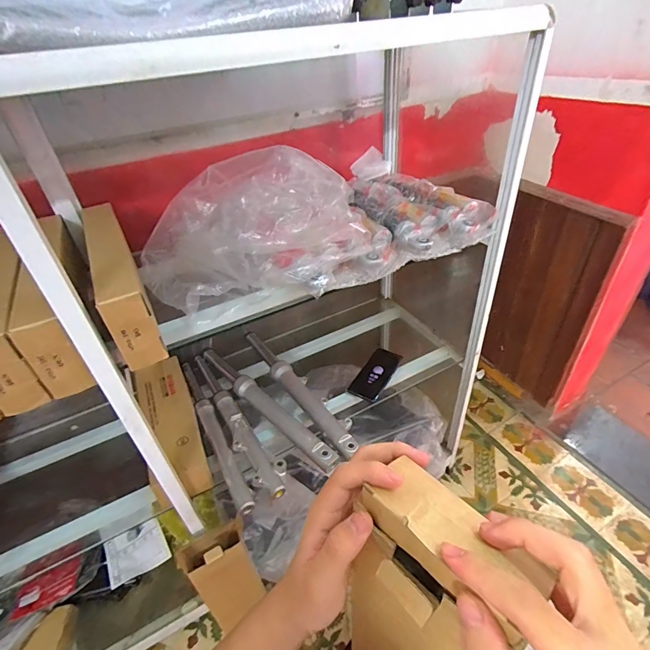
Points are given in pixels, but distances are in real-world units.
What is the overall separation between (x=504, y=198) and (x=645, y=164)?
1.438ft

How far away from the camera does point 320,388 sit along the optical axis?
1.160 metres

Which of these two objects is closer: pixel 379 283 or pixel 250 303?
pixel 250 303

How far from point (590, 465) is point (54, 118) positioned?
1623mm

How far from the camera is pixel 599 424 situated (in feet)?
4.374

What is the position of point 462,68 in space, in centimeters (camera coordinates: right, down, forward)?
(36.8, -68.8, 103.1)

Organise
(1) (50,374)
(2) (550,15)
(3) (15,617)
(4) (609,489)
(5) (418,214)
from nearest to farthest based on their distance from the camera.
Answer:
(1) (50,374) < (2) (550,15) < (5) (418,214) < (3) (15,617) < (4) (609,489)

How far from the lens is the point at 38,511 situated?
101.7 cm

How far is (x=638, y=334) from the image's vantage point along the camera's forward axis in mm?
1707

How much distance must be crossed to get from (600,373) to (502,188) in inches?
51.06

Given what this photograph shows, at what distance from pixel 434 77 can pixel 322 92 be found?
331 mm

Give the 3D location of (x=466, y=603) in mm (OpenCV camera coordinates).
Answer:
(73, 144, 198)

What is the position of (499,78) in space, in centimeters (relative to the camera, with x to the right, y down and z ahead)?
(50.0, -70.5, 109.9)

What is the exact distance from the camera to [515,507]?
3.725 ft

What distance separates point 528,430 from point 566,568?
1294mm

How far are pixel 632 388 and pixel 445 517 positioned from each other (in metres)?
1.748

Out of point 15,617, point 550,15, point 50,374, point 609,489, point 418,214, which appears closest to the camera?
point 50,374

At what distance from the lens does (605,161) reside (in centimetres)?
93.6

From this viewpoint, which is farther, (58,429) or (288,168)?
(58,429)

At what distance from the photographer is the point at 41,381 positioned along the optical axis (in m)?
0.473

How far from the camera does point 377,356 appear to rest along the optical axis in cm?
97.0

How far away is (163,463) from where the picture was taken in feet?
2.085

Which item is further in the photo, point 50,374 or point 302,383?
point 302,383
